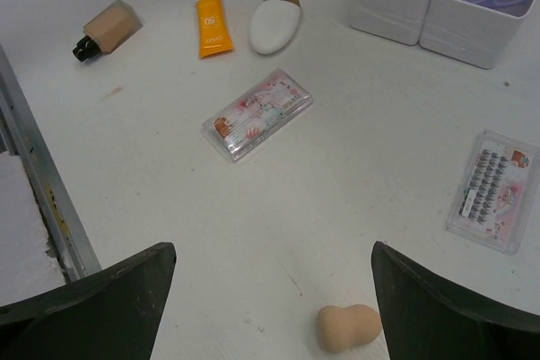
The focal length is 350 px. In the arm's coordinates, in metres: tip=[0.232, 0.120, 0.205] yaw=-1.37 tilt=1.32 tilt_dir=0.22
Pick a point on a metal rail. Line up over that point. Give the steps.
Metal rail: at (45, 199)
Going straight down, the gripper lands at: (299, 318)
Gap right in the image: about -0.299 m
Gap up in the image: about 0.136 m
Image right, in the arm's axes = (cos(yaw), sin(yaw)) = (cos(-1.37), sin(-1.37)) = (0.199, -0.980)
Image up, in the arm's axes = (-sin(yaw), cos(yaw)) = (0.980, 0.199)
Move = gap right * image right + gap up * image up = -0.299 * (0.199, -0.980) + 0.136 * (0.980, 0.199) = (0.074, 0.320) m
Goal = tip + move = (0.232, 0.120) + (0.074, 0.320) = (0.306, 0.440) m
Length of the move = sqrt(0.074^2 + 0.320^2) = 0.328 m
Lined up to begin with (within 0.02 m)? 0.328 >= 0.02, so no
